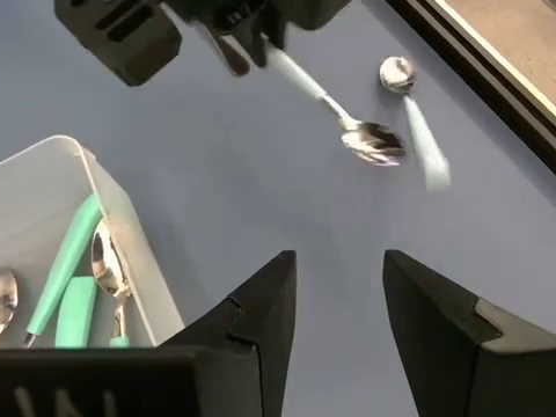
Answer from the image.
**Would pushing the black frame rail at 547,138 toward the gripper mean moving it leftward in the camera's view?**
yes

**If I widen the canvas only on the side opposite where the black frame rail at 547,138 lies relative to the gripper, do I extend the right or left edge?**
left

